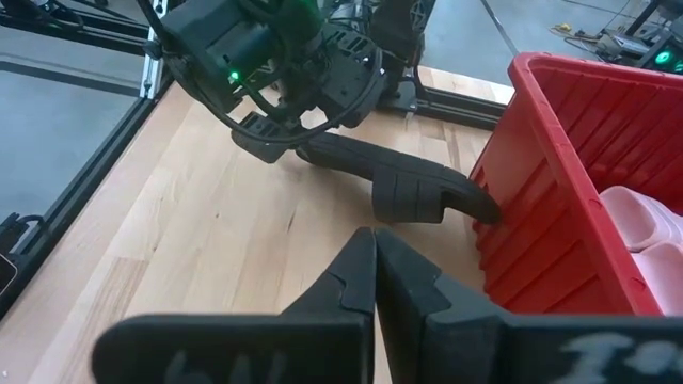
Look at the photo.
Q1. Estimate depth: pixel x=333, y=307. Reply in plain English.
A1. From the viewpoint of this photo, pixel x=333, y=307 is 5.9 cm away.

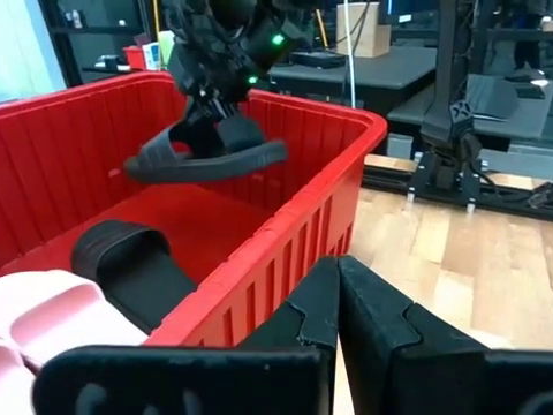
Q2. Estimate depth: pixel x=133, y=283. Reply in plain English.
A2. From the viewpoint of this photo, pixel x=133, y=283 is 46.1 cm away.

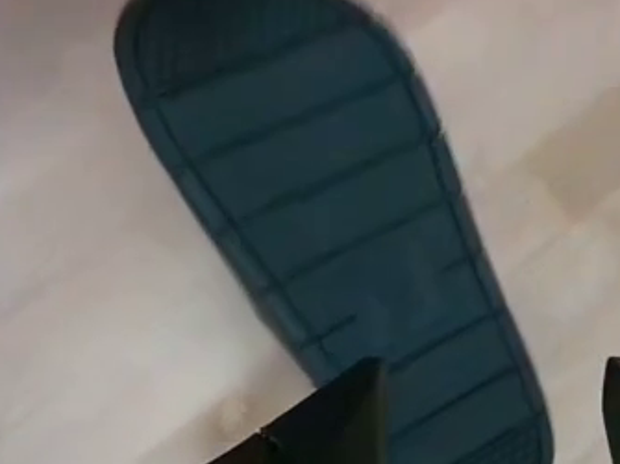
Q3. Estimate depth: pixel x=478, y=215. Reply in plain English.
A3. From the viewpoint of this photo, pixel x=478, y=215 is 31.5 cm away.

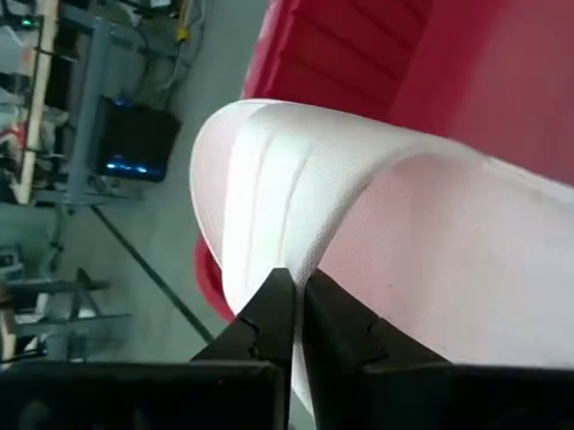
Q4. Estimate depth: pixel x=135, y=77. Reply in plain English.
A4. From the viewpoint of this photo, pixel x=135, y=77 is 278.7 cm away.

